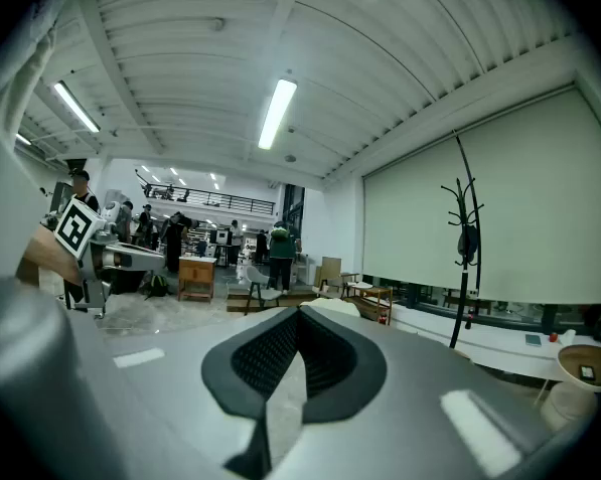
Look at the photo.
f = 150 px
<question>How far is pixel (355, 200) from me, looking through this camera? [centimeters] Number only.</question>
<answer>255.4</answer>
